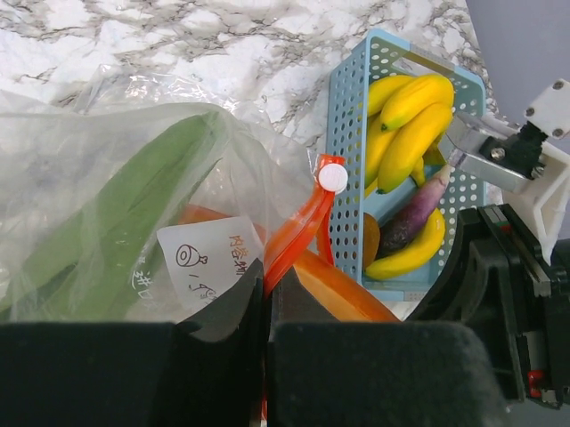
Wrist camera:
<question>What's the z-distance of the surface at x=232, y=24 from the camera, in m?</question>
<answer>0.393 metres</answer>
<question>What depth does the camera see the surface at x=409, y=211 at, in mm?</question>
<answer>450 millimetres</answer>
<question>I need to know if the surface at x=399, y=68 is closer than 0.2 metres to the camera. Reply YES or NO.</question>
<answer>NO</answer>
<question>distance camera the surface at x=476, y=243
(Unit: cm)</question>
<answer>18.7 centimetres</answer>
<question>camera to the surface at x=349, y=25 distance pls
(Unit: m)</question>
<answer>0.476 metres</answer>
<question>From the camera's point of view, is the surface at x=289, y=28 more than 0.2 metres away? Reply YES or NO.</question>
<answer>YES</answer>
